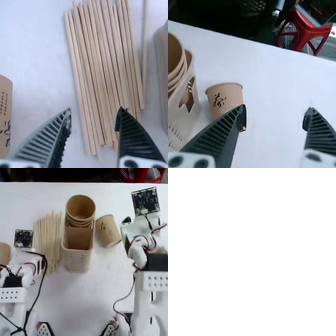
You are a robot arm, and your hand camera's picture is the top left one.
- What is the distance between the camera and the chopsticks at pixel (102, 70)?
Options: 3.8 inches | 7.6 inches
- 7.6 inches
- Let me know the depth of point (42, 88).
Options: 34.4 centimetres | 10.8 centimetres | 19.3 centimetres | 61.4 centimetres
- 19.3 centimetres
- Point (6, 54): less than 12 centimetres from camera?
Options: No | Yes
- No
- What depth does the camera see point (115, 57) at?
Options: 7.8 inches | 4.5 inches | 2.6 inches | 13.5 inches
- 7.8 inches
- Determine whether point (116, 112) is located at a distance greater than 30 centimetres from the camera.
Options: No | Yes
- No
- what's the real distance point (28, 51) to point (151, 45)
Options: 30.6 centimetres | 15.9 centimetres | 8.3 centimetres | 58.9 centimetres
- 15.9 centimetres
